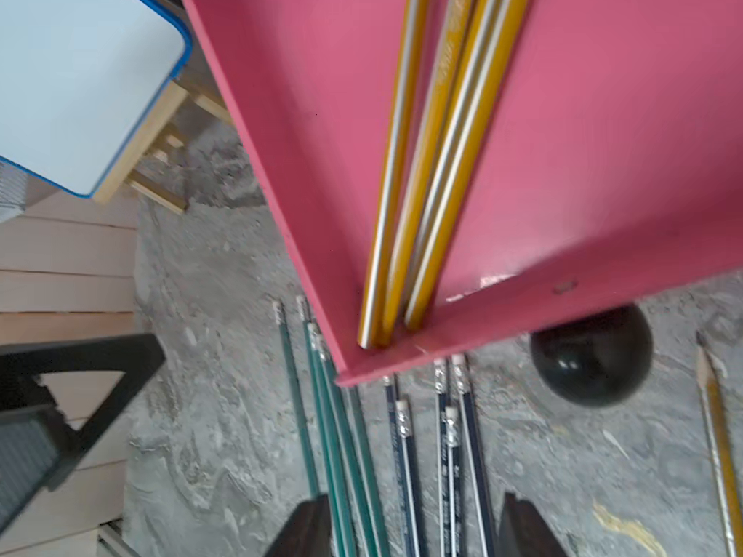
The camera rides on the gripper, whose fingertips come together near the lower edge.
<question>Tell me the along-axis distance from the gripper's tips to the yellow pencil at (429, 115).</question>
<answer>Around 9.3 centimeters forward.</answer>
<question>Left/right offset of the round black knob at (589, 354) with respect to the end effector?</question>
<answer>4.2 centimeters right, more or less.</answer>
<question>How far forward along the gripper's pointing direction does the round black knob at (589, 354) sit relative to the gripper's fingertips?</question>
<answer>3.6 centimeters or so.</answer>
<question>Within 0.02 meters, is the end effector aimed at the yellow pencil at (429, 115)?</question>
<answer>Nope.</answer>
